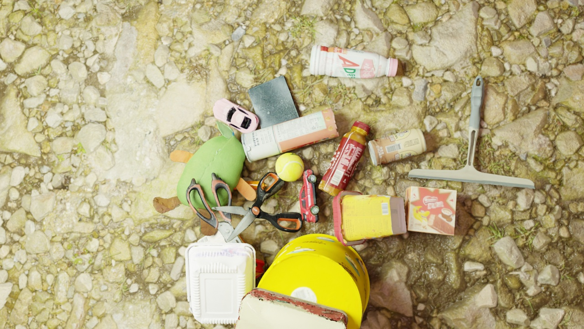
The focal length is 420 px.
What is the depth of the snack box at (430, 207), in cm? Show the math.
Edges: (404, 204), (455, 204)
Physical size ≈ 10.9 cm
Size in pixels = 455 - 404 = 51 px
Depth = focal length × physical size / size in pixels = 420 × 10.9 / 51 = 89.8 cm
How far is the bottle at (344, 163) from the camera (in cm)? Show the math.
Edges: (364, 122), (328, 194)
Physical size ≈ 17.8 cm
Size in pixels = √((364 - 328)² + (194 - 122)²) = 80 px
Depth = focal length × physical size / size in pixels = 420 × 17.8 / 80 = 93.5 cm
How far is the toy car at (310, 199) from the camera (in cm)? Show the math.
Edges: (306, 170), (310, 222)
Physical size ≈ 11.8 cm
Size in pixels = √((310 - 306)² + (222 - 170)²) = 52 px
Depth = focal length × physical size / size in pixels = 420 × 11.8 / 52 = 95.3 cm
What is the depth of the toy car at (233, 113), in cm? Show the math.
Edges: (214, 104), (257, 128)
Physical size ≈ 11.6 cm
Size in pixels = √((257 - 214)² + (128 - 104)²) = 49 px
Depth = focal length × physical size / size in pixels = 420 × 11.6 / 49 = 99.4 cm
